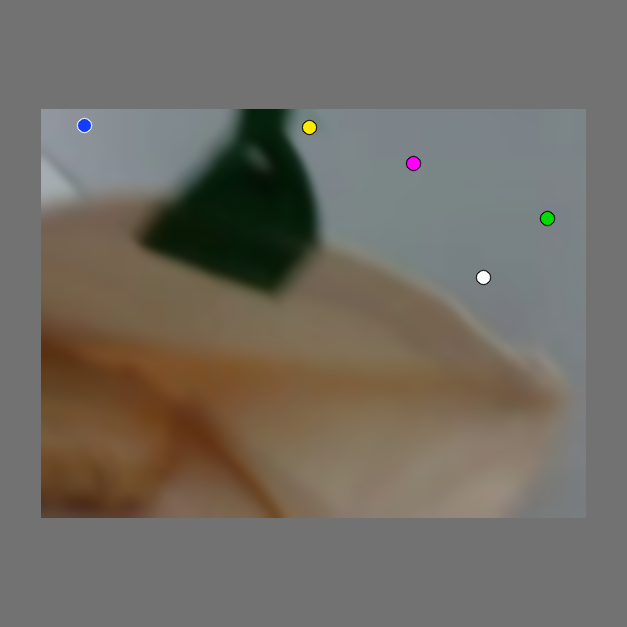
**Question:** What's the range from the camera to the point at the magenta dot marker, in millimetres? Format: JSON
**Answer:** {"estimate_mm": 434}

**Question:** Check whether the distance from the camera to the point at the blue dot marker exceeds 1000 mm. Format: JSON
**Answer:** {"estimate": false}

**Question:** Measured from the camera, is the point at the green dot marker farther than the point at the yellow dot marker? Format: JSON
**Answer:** {"estimate": false}

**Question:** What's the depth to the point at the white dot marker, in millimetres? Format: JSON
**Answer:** {"estimate_mm": 418}

